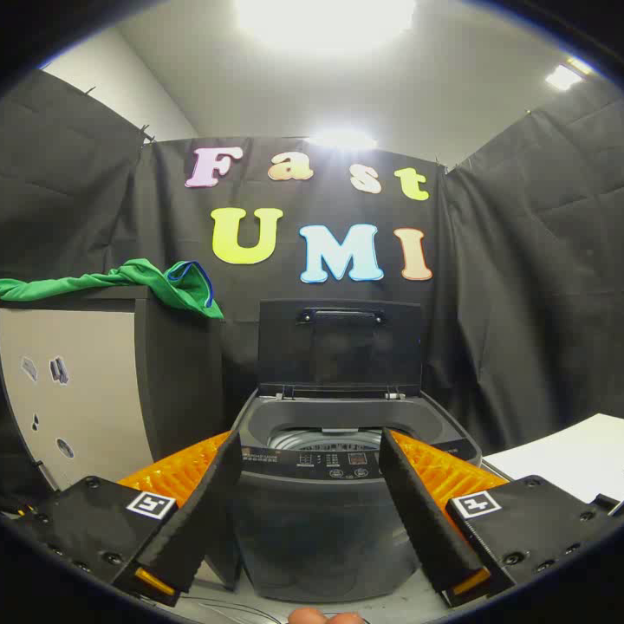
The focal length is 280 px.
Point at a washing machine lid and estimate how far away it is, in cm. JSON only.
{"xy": [341, 347], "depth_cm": 56.8}
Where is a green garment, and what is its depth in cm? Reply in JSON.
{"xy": [120, 276], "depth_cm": 25.4}
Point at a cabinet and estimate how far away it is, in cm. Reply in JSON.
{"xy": [83, 390], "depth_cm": 25.8}
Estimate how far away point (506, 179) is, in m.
0.905
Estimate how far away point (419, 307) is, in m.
0.571
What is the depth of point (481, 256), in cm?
109.8
